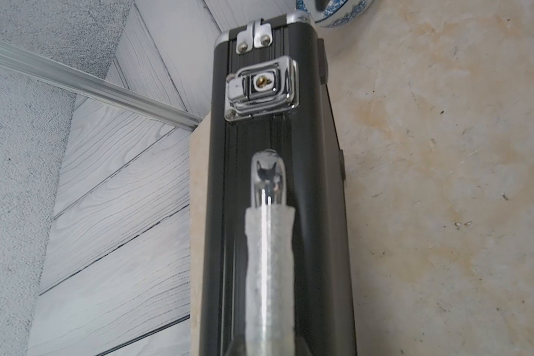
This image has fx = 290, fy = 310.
Ignore everything else; how wide is the chrome latch seen at column 262, row 88, in cm? Tell me briefly.
roughly 3.8 centimeters

